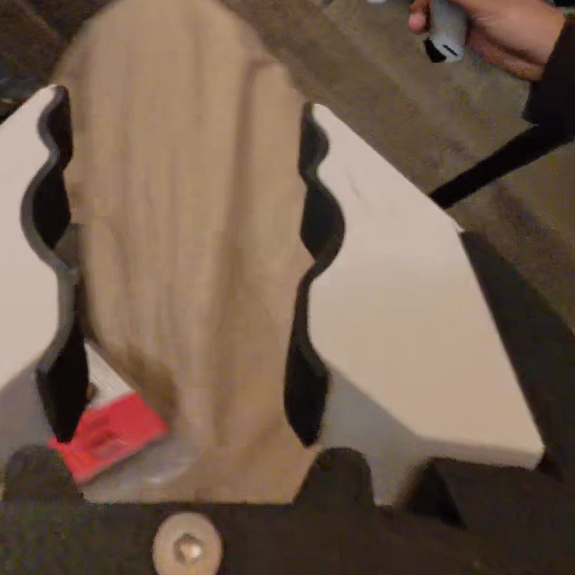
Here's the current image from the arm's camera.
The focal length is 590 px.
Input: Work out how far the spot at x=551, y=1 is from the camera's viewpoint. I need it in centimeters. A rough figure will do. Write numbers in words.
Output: Forty-five centimetres
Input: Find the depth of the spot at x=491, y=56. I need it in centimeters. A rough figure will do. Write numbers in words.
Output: Forty-six centimetres
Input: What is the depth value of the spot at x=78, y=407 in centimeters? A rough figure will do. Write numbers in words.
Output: Eight centimetres
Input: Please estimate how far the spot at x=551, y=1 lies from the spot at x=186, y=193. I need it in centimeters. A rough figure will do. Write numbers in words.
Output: Thirty-six centimetres
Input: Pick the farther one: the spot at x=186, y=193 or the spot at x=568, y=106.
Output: The spot at x=568, y=106
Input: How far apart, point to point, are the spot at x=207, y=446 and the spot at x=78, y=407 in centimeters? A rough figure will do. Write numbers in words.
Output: Fourteen centimetres
